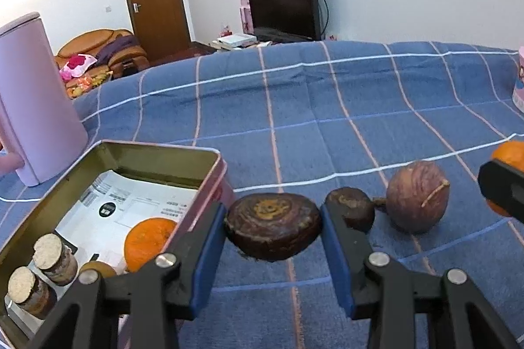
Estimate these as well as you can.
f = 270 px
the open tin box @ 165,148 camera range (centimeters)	20.9
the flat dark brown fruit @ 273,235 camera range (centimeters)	9.9
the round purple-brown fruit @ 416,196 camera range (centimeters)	14.6
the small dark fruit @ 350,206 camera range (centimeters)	17.1
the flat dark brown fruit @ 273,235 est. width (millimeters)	39
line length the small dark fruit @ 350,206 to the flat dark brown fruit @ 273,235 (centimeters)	8.9
